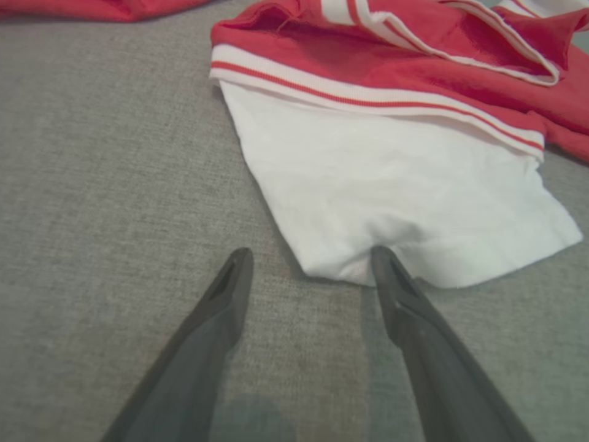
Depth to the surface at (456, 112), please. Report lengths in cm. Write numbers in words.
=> fourteen centimetres
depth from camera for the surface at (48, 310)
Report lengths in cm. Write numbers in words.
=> nine centimetres
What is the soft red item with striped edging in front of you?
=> A piece of clothing
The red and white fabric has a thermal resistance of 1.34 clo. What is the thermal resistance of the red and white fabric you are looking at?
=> The red and white fabric has a thermal resistance of 1.34 clo.
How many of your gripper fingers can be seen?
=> Two
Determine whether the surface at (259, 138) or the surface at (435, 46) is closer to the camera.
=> the surface at (259, 138)
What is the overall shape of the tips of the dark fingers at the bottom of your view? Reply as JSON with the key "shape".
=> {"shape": "tapered"}
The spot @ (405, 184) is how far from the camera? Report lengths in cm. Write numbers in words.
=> twelve centimetres
